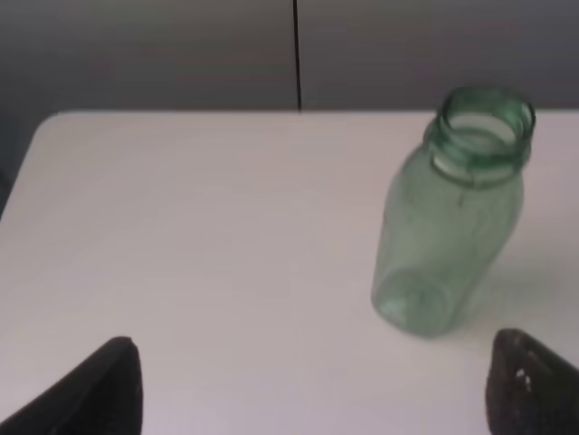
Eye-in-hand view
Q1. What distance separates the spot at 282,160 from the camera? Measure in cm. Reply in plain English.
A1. Close to 47.5cm.

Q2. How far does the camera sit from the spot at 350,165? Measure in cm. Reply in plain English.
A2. 47.1cm, roughly.

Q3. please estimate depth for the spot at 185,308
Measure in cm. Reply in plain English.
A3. The spot at 185,308 sits about 40.7cm away.

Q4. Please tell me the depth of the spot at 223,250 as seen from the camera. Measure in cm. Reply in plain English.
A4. Maybe 43.1cm.

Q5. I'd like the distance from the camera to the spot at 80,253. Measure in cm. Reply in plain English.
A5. Around 43.3cm.

